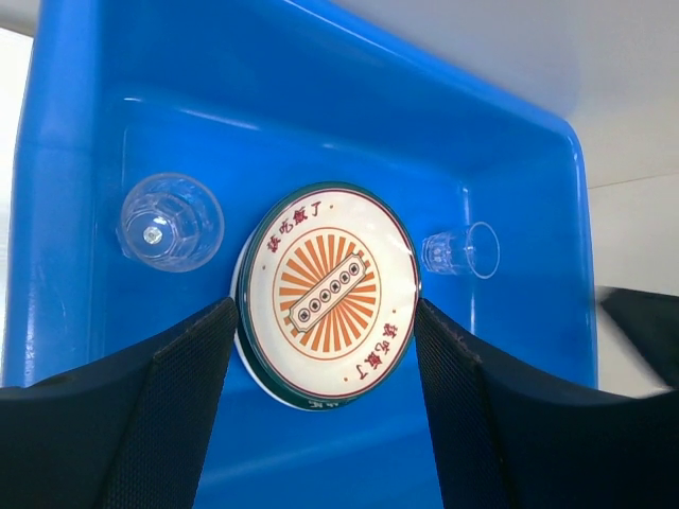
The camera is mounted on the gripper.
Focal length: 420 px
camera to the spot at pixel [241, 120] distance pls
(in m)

0.367 m.

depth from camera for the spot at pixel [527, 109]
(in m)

0.416 m.

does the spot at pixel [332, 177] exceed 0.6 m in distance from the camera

No.

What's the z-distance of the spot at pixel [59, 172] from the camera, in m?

0.170 m.

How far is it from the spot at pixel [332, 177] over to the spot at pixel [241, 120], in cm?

10.9 cm.

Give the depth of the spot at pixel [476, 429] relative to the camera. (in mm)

83 mm.

